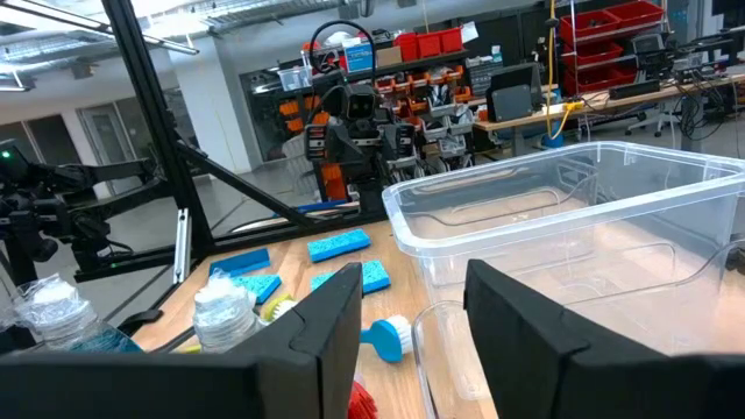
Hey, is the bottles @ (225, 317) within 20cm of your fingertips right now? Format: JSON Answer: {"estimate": true}
